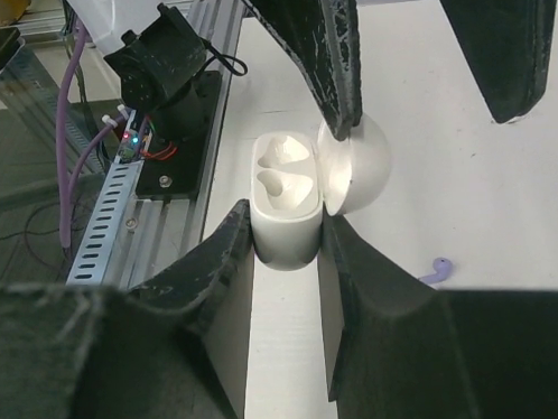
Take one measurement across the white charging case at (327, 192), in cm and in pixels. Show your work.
Real span ≈ 3.8 cm
Edge pixels: (251, 206), (386, 182)
Apparent span = √((386 − 251)² + (206 − 182)²) = 137 px
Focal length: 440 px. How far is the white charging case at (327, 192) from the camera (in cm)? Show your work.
Depth = focal length × real span / apparent span = 440 × 3.8 / 137 = 12.2 cm
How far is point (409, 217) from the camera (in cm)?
40.6
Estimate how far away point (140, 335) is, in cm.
4.2
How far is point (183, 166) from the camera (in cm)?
48.2
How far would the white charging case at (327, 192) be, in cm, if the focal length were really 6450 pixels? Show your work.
Depth = focal length × real span / apparent span = 6450 × 3.8 / 137 = 178.9 cm
